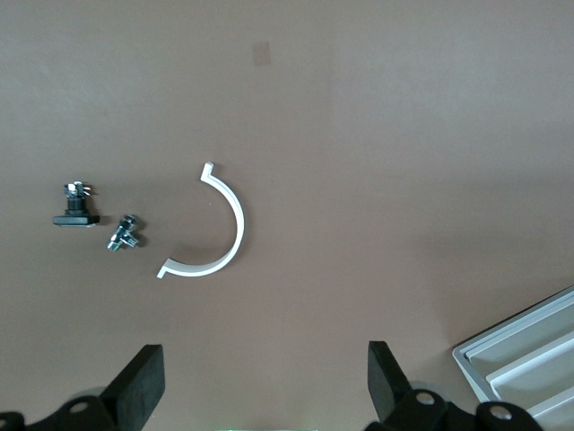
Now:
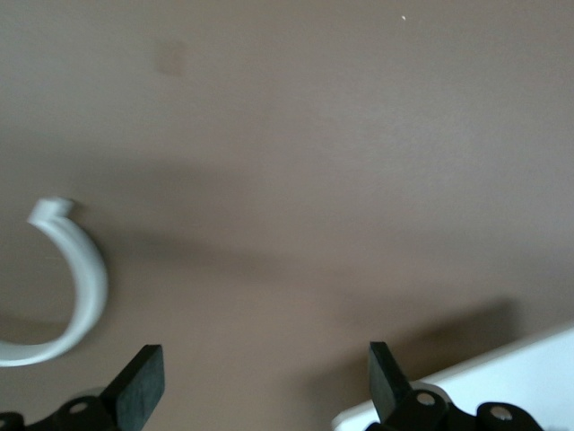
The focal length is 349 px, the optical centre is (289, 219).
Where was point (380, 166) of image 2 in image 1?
[414, 95]
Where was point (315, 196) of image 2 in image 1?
[372, 126]
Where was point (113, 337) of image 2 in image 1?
[254, 251]
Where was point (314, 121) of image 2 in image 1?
[362, 74]
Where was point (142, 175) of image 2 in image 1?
[255, 137]
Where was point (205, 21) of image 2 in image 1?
[279, 24]
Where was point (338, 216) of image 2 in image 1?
[390, 137]
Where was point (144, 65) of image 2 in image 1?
[245, 63]
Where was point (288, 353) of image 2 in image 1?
[372, 241]
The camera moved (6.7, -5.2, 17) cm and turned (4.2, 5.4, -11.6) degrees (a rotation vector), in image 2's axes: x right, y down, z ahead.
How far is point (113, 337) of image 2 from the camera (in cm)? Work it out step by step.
Same point in image 1: (254, 251)
Lens distortion: small
Without the rotation = (254, 251) rotated by (-4.2, -5.4, 11.6) degrees = (212, 266)
Shift in x = 212 - 113 = 99 px
Pixels from centre = 212 - 289 = -77 px
Depth = (focal length × move right - pixels from centre × move ahead) / shift = (349 × 6.7 - (-77) × 17) / 99 = (2338.3 - (-1309)) / 99 = 3647.3 / 99 = 36.8 cm
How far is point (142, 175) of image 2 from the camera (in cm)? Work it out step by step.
Same point in image 1: (255, 137)
Lens distortion: small
Without the rotation = (255, 137) rotated by (-4.2, -5.4, 11.6) degrees = (237, 154)
Shift in x = 237 - 142 = 95 px
Pixels from centre = 237 - 289 = -52 px
Depth = (focal length × move right - pixels from centre × move ahead) / shift = (349 × 6.7 - (-52) × 17) / 95 = (2338.3 - (-884)) / 95 = 3222.3 / 95 = 33.9 cm
